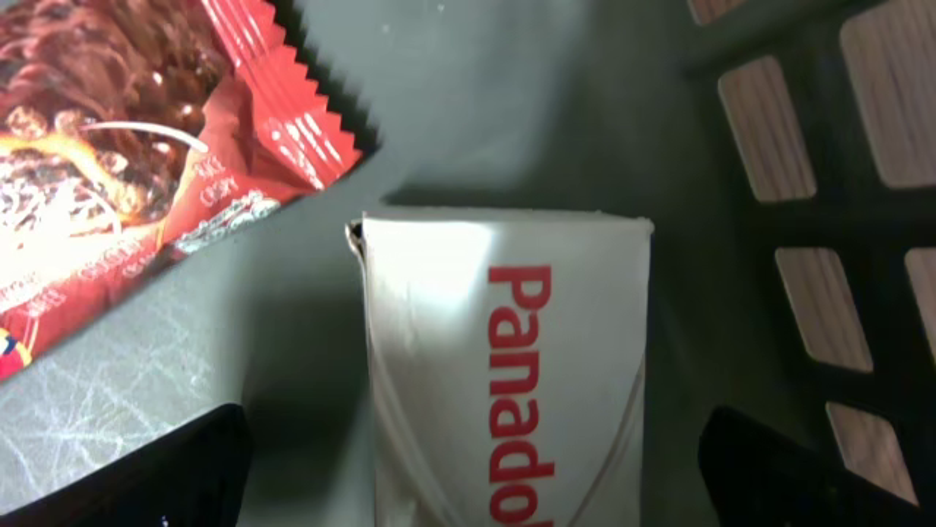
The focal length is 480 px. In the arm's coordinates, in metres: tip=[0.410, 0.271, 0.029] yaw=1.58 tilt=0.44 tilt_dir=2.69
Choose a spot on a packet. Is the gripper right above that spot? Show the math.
Packet: at (505, 290)
Going straight down, the gripper lands at: (467, 432)
Gap right in the picture ≈ 0.003 m
Gap up in the picture ≈ 0.031 m
Picture right, in the arm's axes = (cos(yaw), sin(yaw)) = (cos(1.58), sin(1.58)) = (-0.009, 1.000)
Picture up, in the arm's axes = (-sin(yaw), cos(yaw)) = (-1.000, -0.009)
Move = gap right * picture right + gap up * picture up = 0.003 * (-0.009, 1.000) + 0.031 * (-1.000, -0.009) = (-0.031, 0.003) m
Goal = tip + move = (0.410, 0.271) + (-0.031, 0.003) = (0.379, 0.274) m
Length of the move = sqrt((-0.031)^2 + 0.003^2) = 0.031 m
Lined up (within 0.02 m)? 0.031 >= 0.02, so no
